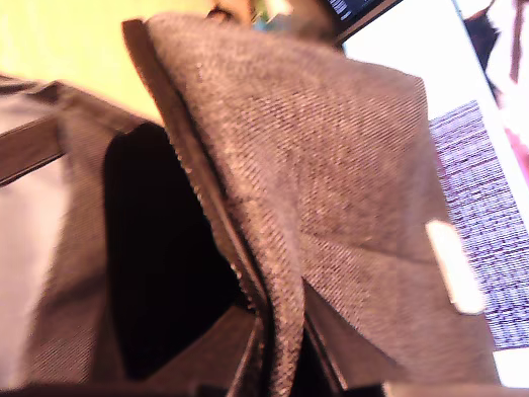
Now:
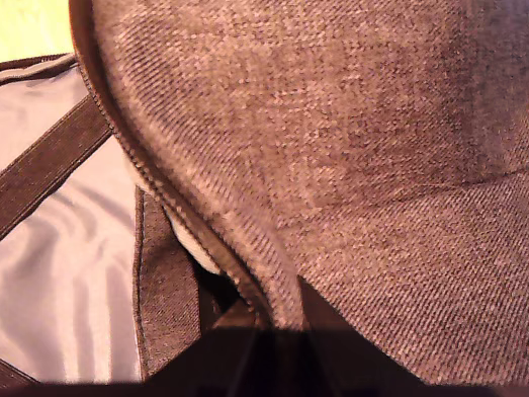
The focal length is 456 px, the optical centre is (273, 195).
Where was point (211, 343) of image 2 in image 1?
on the gripper
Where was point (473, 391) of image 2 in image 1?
on the gripper
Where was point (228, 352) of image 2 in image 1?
on the gripper
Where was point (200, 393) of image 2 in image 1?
on the gripper
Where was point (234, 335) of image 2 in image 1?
on the gripper
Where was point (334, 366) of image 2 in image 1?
on the gripper
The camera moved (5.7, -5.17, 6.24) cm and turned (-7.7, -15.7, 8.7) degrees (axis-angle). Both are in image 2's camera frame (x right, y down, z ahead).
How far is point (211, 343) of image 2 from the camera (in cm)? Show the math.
In image 1: it moves with the camera, so can't triangulate
Depth: about 9.1 cm
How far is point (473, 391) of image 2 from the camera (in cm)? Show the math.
In image 1: it moves with the camera, so can't triangulate
Depth: about 5.5 cm
